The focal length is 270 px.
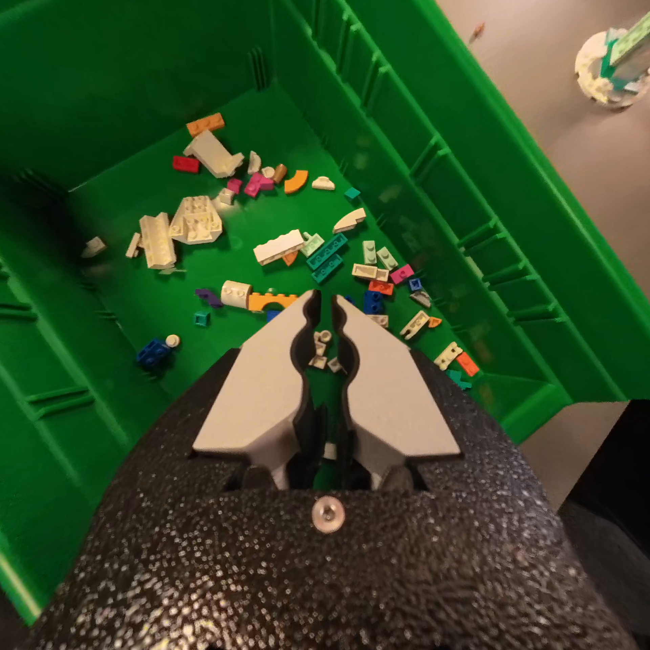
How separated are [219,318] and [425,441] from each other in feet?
0.499

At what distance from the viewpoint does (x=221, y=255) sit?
184mm

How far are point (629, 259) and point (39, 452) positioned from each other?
1.226 feet

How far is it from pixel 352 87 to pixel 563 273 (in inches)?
5.52

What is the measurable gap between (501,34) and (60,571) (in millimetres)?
403

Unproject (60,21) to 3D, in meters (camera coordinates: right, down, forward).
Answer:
(-0.115, -0.131, 0.118)

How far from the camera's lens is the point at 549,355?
5.56 inches

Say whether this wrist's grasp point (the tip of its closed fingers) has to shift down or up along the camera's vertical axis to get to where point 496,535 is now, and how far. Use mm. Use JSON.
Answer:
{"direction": "down", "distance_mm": 52}

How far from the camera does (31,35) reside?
0.117 metres

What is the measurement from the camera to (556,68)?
221 millimetres

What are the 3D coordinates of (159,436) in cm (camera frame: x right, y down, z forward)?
(-4.1, 2.7, 6.7)

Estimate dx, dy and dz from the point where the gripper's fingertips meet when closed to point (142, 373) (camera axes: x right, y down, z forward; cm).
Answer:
(-11.1, 4.5, 1.3)

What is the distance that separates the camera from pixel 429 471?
2.37 inches

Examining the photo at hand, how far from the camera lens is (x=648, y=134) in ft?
0.737

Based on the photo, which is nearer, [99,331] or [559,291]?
[559,291]

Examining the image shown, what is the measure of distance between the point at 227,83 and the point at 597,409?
35.1cm

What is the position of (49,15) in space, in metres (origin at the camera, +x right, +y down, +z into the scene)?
(-0.116, -0.131, 0.115)

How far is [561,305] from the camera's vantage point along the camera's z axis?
0.121 m

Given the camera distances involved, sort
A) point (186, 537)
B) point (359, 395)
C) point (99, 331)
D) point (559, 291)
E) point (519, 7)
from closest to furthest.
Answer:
point (186, 537) → point (359, 395) → point (559, 291) → point (99, 331) → point (519, 7)

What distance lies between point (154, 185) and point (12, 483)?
0.175 meters

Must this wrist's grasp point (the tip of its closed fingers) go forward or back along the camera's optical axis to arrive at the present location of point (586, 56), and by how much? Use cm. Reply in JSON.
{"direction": "forward", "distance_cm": 6.8}

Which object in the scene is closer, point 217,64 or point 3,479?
point 3,479

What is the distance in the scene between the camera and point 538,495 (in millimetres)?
56

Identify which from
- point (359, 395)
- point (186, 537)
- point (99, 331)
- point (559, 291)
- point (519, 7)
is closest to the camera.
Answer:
point (186, 537)

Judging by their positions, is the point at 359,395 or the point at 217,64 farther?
the point at 217,64

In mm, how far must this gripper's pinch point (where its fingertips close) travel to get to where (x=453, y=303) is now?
88

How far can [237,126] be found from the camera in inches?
7.56
